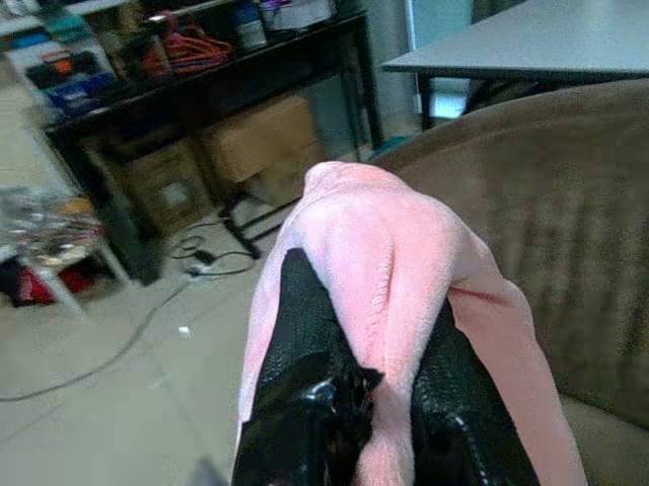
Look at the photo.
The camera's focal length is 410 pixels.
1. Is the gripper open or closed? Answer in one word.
Closed
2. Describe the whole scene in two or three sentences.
A black two-fingered gripper is holding a piece of soft pink fabric in front of a brown upholstered surface. Behind it is a cluttered room with a dark table or shelf, cardboard boxes underneath, and a light-topped table at the upper right. A cable runs across the pale tiled floor on the left.
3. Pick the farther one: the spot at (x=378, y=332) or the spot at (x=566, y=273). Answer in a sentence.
Between the spot at (x=378, y=332) and the spot at (x=566, y=273), the one lying at greater depth is the spot at (x=566, y=273).
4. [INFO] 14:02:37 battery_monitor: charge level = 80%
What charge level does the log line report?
The log line reports a charge level of 80%.
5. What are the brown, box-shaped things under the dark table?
They are cardboard boxes.
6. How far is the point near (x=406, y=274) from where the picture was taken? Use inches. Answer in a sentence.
In camera coordinates, the point near (x=406, y=274) has a depth of 2.5 inches.
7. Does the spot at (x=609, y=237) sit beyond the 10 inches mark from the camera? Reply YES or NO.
YES
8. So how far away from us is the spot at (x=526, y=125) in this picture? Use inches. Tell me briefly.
The depth of the spot at (x=526, y=125) is 20.4 inches.
